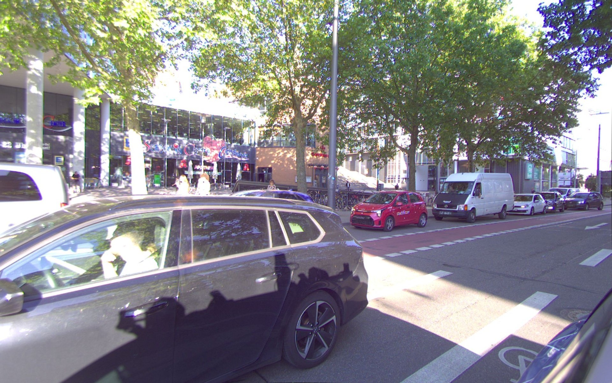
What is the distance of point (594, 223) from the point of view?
14836mm

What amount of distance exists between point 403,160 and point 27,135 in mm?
65587

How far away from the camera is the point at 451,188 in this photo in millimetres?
17255

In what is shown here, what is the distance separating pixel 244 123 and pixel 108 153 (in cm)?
2282

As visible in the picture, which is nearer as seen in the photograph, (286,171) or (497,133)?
(497,133)

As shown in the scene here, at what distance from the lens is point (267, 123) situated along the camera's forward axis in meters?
26.7

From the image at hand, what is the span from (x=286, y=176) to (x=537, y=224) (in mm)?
33664

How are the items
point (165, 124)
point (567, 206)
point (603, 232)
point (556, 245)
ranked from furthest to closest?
point (165, 124)
point (567, 206)
point (603, 232)
point (556, 245)

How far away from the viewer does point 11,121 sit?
92.4 ft

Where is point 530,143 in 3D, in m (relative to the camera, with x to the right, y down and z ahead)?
(23.08, -4.35, 31.94)

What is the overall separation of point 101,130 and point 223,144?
1443cm

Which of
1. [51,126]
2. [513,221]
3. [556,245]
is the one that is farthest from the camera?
[51,126]

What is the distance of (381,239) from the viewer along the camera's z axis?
949 centimetres

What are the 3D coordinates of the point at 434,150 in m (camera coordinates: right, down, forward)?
(14.68, -3.98, 35.03)

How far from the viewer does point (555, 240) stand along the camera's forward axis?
378 inches

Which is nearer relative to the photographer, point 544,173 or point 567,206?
point 567,206

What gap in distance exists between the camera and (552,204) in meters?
23.8

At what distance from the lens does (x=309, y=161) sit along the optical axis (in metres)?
45.2

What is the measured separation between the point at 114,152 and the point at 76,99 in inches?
1114

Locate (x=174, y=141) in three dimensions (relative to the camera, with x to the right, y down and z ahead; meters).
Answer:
(-15.88, -5.55, 39.57)

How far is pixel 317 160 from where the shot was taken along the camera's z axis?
150 feet

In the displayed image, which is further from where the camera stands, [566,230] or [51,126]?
[51,126]

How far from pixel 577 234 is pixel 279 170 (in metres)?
36.7
